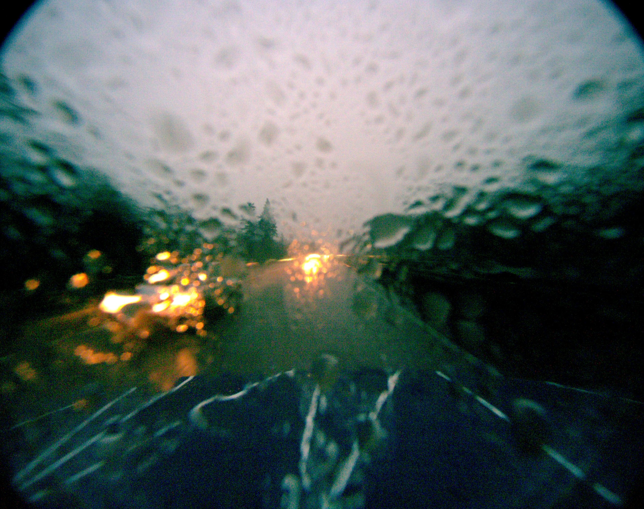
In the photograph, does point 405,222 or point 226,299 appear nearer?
point 226,299

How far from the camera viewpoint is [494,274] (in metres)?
5.45

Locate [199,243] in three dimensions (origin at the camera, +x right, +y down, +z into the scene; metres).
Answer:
(-25.85, -2.83, 47.36)

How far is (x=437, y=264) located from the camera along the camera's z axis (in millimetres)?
8087

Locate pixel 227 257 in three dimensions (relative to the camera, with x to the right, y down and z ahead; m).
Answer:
(-21.96, 0.19, 52.16)

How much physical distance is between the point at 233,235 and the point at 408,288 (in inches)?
2982

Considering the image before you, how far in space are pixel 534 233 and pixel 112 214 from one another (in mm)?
61153

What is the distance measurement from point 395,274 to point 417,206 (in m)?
65.8

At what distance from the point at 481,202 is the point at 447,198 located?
11.2 m

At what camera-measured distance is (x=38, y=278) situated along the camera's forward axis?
22353mm

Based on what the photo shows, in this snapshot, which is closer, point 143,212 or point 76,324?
point 76,324

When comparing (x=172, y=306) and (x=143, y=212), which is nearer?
(x=172, y=306)

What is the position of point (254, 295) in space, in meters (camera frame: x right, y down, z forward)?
(-2.80, 1.57, 9.21)

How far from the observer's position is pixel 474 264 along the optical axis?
20.2 ft

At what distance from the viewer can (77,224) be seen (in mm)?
30381

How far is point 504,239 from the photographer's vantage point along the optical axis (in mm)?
38469

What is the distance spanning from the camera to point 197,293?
532cm

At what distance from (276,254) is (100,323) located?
59426 millimetres

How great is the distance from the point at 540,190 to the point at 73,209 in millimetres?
86864

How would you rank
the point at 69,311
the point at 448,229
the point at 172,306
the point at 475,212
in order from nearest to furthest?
the point at 172,306 → the point at 69,311 → the point at 475,212 → the point at 448,229

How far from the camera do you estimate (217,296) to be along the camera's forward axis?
603 cm

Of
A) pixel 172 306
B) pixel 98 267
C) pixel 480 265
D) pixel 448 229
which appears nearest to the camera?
pixel 172 306

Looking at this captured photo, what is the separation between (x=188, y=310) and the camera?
4884 millimetres
